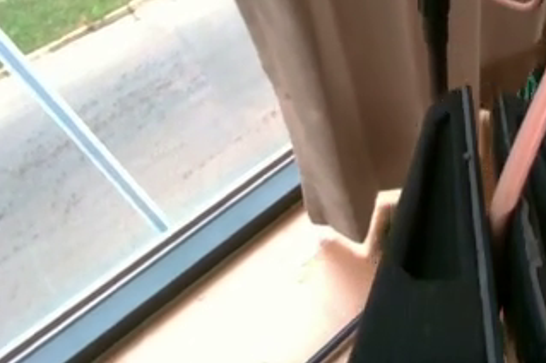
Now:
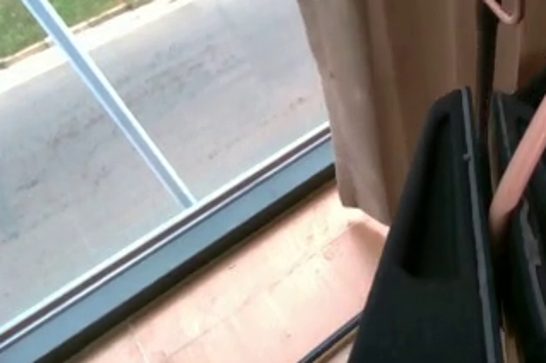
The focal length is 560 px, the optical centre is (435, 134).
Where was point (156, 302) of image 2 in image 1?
[135, 327]
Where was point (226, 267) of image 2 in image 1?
[206, 288]
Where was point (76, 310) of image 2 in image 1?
[51, 341]
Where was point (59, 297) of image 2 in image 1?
[32, 328]
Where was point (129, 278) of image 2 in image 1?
[105, 304]
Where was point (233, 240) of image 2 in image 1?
[212, 259]
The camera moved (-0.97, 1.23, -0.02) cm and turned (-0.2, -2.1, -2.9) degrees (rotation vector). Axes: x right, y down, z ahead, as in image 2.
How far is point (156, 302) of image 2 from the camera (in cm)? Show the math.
Same point in image 1: (135, 327)
Lens distortion: small
With the camera's turn undone = (135, 327) rotated by (0.2, 2.1, 2.9) degrees = (152, 307)
Disparity in y = 307 - 302 = 5 px, too small to triangulate
Depth by eye ≈ 132.7 cm
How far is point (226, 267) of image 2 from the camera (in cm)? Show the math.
Same point in image 1: (206, 288)
Lens distortion: small
With the camera's turn undone = (206, 288) rotated by (0.2, 2.1, 2.9) degrees = (223, 273)
Disparity in y = 273 - 267 = 6 px, too small to triangulate
Depth by eye ≈ 137.7 cm
